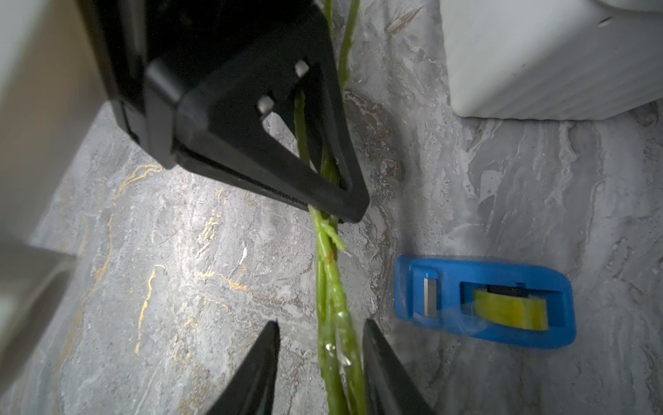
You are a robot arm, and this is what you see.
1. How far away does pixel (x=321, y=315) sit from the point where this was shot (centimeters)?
11.2 cm
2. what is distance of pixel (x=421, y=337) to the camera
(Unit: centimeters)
20.5 cm
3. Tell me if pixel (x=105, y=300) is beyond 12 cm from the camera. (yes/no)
yes
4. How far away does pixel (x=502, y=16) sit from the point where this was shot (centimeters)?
16.6 cm
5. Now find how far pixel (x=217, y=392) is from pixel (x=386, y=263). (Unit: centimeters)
17.5 cm
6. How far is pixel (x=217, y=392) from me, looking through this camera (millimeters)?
192 mm
